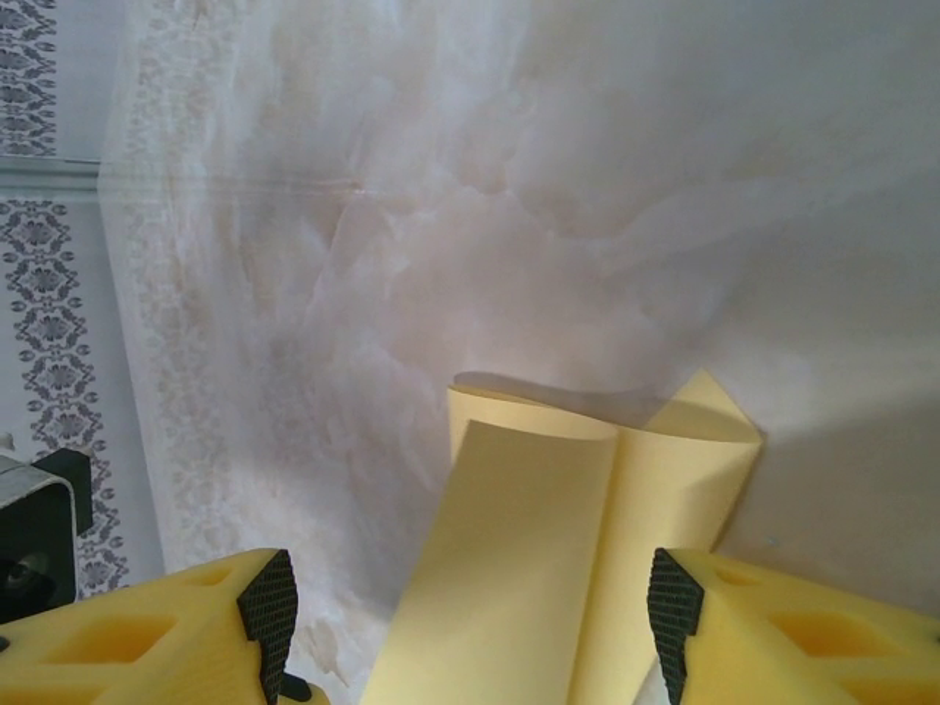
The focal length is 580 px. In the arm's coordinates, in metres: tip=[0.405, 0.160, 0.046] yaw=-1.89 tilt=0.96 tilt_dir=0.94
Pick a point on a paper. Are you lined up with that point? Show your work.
Paper: pixel (523, 602)
Spot straight below the gripper: (611, 519)
Gap right in the image ≈ -0.015 m
Gap up in the image ≈ -0.023 m
Image right, in the arm's axes = (cos(yaw), sin(yaw)) = (cos(-1.89), sin(-1.89)) = (-0.314, -0.949)
Image up, in the arm's axes = (-sin(yaw), cos(yaw)) = (0.949, -0.314)
Move = gap right × image right + gap up × image up = -0.015 × (-0.314, -0.949) + (-0.023) × (0.949, -0.314) = (-0.017, 0.021) m
Target = tip + move = (0.405, 0.160) + (-0.017, 0.021) = (0.388, 0.181) m
Distance to move = √((-0.017)² + 0.021²) = 0.027 m
Lined up (within 0.02 m)? 0.027 ≥ 0.02, so no
